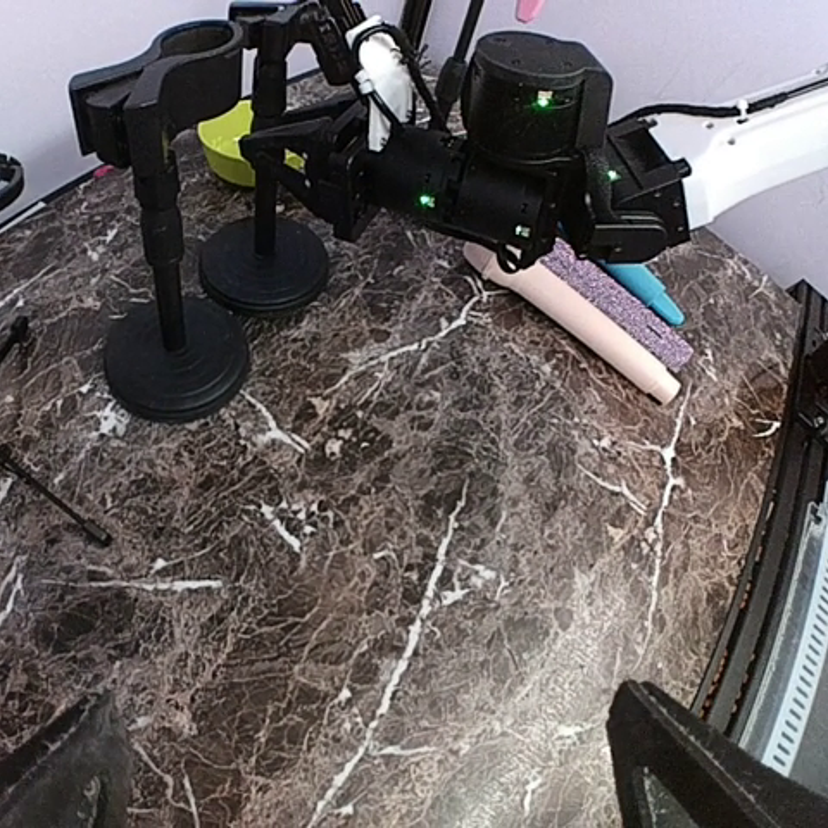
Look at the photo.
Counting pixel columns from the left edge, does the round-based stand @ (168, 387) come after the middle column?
no
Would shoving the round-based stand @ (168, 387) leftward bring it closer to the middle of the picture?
no
